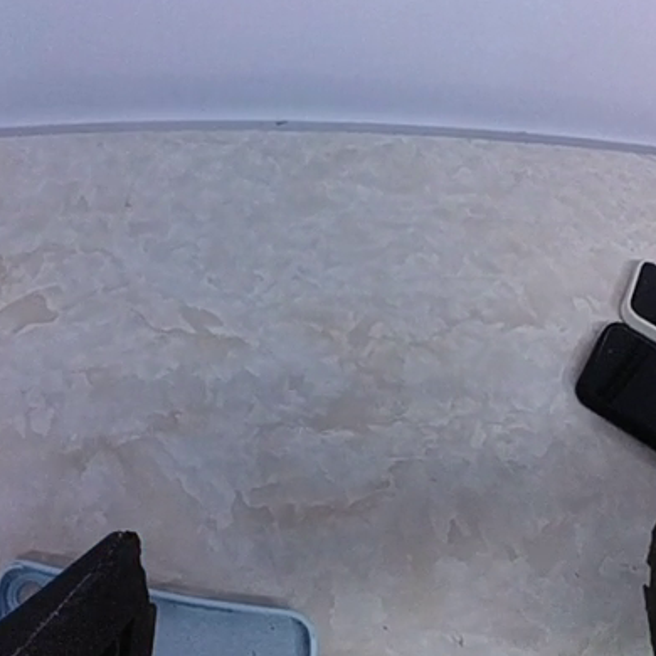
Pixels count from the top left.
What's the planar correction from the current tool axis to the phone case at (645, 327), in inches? right by 7.1 in, down by 4.7 in
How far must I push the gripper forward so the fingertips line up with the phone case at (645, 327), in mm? about 274 mm
